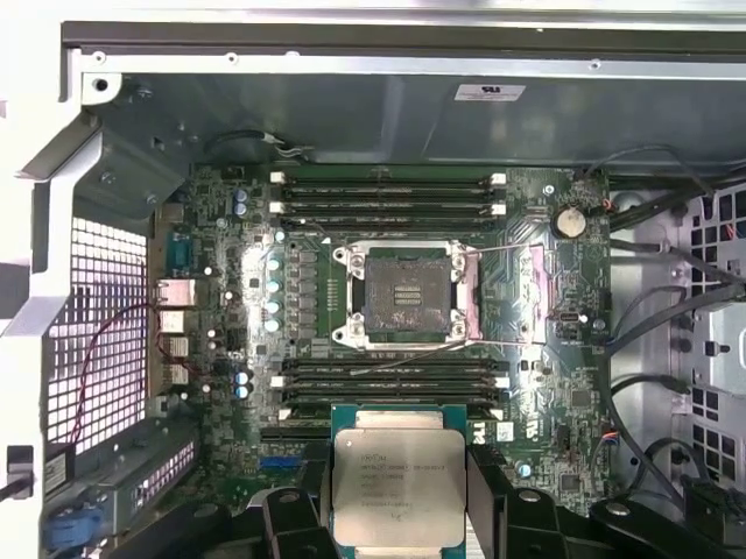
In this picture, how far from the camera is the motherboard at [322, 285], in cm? 32.1 cm.
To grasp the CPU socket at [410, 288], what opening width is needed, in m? 0.088 m.
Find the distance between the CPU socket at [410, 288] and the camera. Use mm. 319 mm.
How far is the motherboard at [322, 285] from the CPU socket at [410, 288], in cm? 6.1 cm.
